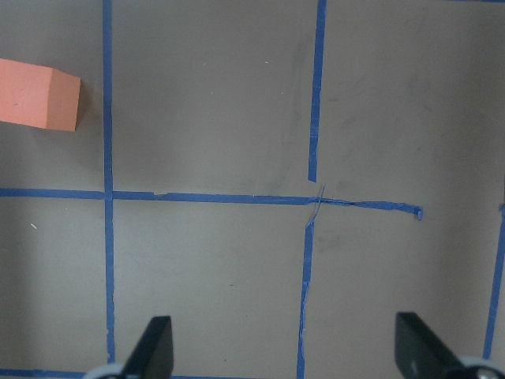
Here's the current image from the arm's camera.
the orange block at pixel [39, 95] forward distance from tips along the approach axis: 21.8 centimetres
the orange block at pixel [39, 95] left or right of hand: Left
